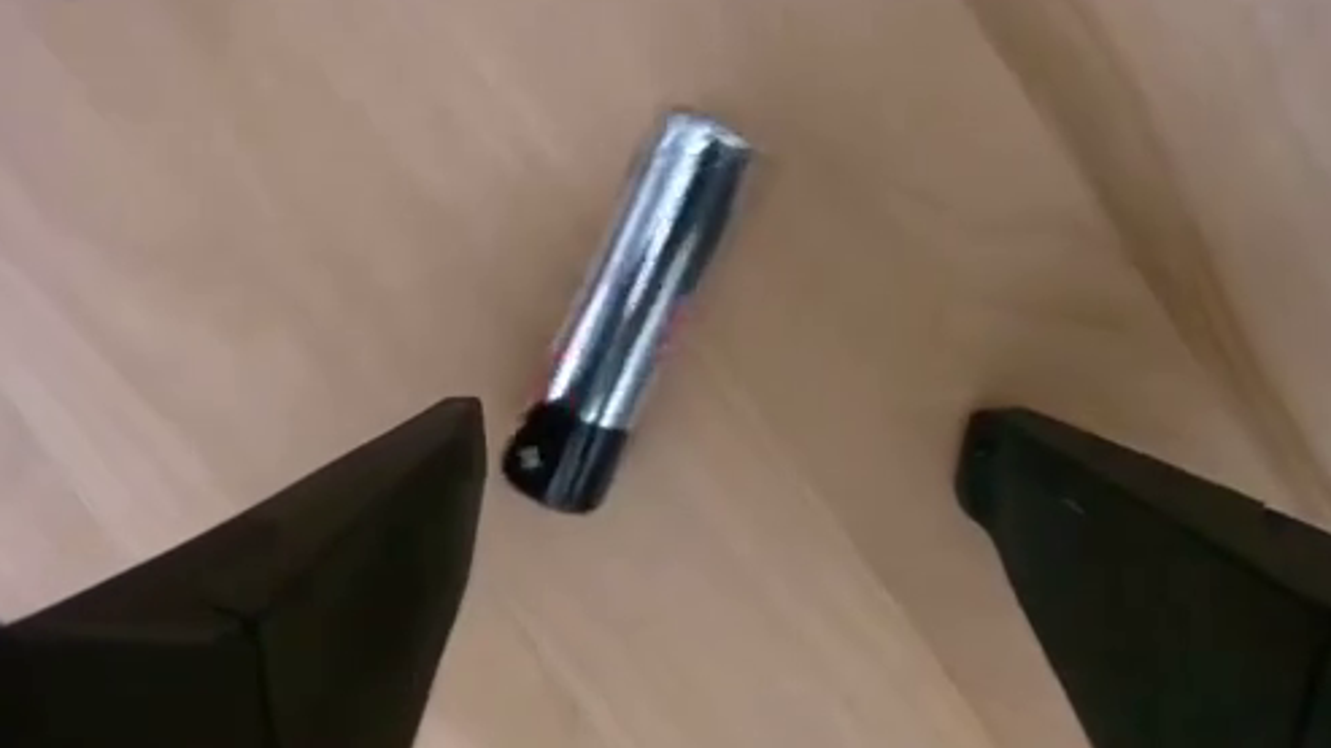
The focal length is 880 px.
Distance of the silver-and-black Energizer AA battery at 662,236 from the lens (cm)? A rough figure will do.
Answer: About 10 cm from the camera.
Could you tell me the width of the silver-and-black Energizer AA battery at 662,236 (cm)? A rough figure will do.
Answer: Probably around 1 cm.
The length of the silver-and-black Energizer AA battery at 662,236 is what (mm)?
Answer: around 49 mm
